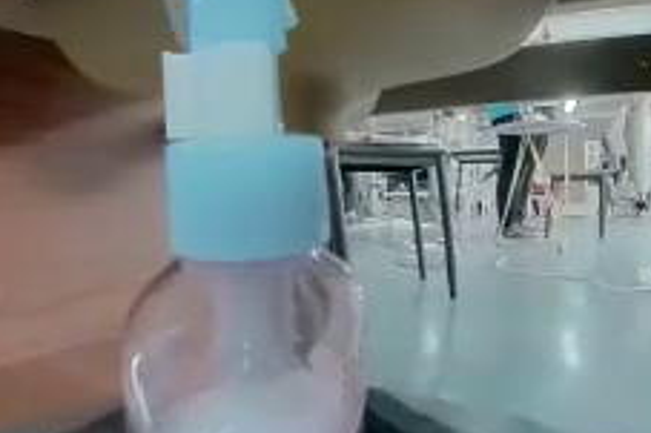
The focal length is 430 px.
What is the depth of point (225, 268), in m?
0.07
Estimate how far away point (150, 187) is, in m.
0.53
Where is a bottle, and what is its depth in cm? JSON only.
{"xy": [245, 342], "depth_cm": 6.5}
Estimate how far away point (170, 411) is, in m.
0.07
